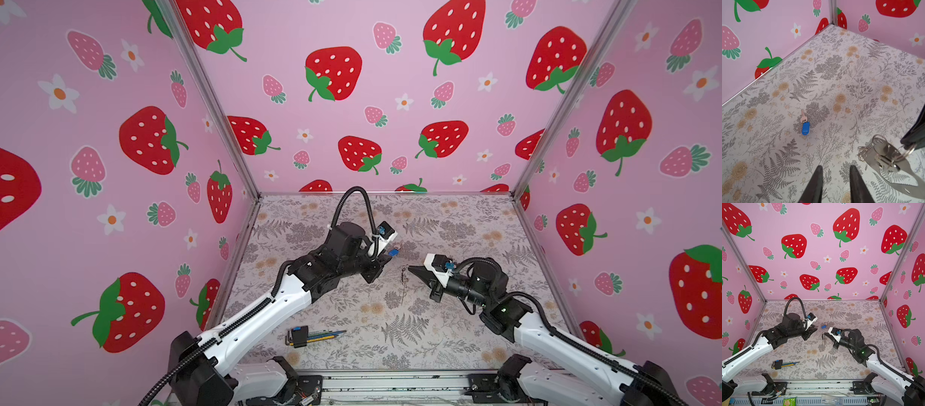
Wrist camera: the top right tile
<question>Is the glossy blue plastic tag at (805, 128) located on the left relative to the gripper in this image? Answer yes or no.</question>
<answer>Yes</answer>
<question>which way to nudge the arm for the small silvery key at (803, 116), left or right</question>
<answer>Left</answer>
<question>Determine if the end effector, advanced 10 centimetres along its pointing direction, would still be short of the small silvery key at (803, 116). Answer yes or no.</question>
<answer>Yes</answer>
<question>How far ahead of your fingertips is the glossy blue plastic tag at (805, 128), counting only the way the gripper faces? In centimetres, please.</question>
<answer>Approx. 23.7 centimetres</answer>
